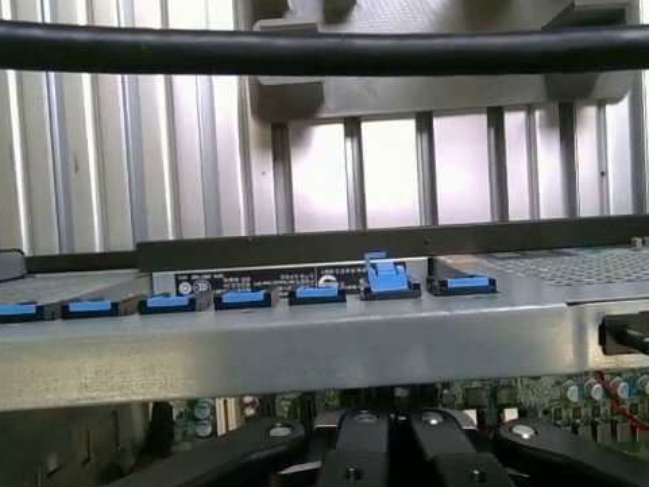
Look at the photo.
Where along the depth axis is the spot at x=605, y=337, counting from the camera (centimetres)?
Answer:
12.0 cm.
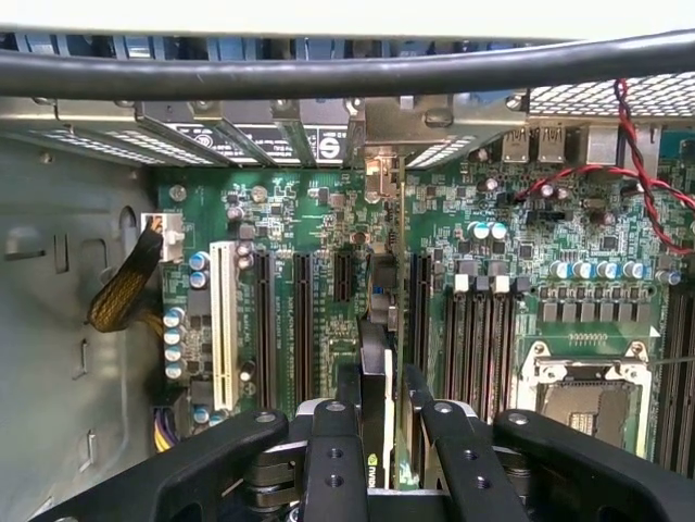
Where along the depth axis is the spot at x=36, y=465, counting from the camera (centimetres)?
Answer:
14.4 cm.
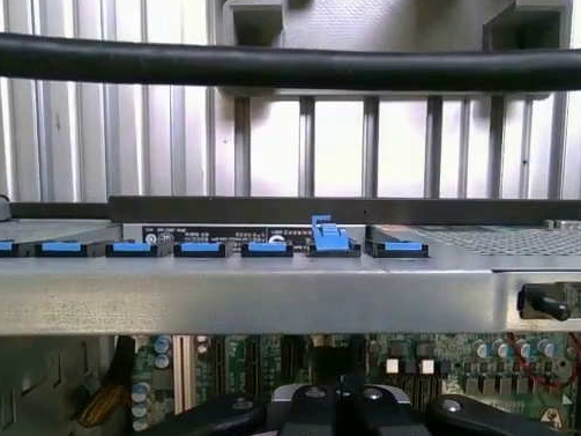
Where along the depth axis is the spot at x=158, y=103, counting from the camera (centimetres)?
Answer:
28.0 cm.
